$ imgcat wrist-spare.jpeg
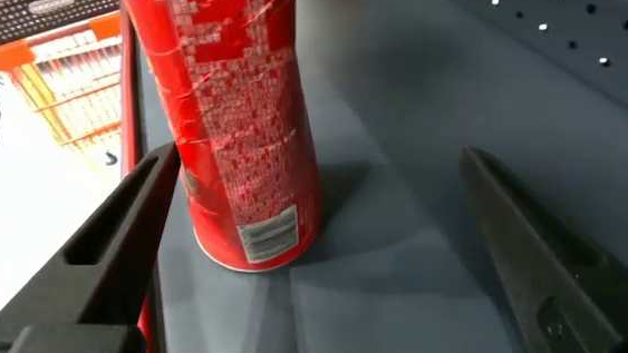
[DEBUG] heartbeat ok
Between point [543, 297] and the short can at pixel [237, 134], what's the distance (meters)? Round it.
0.10

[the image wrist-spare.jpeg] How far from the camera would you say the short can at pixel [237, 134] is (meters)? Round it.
0.13

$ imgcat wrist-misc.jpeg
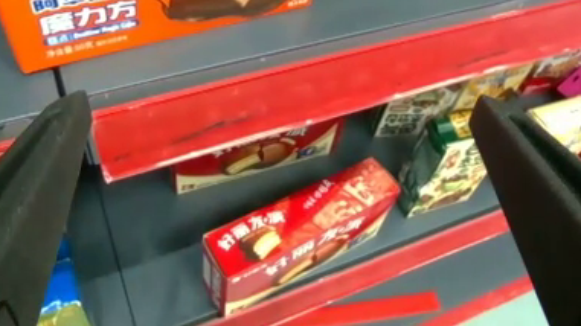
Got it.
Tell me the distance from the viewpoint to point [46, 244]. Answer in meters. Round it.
0.09

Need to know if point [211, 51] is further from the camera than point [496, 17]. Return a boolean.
false

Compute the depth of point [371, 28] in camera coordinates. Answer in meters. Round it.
0.29

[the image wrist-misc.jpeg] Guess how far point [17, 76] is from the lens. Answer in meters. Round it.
0.24

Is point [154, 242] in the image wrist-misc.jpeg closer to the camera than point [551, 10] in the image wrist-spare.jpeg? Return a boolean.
false

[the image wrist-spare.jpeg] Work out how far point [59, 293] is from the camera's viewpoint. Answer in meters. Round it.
0.07

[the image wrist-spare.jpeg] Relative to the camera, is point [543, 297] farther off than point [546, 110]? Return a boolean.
false

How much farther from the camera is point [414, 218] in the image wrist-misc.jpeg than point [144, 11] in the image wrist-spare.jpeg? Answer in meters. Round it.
0.58

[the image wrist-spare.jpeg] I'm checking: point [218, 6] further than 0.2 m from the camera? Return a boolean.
false

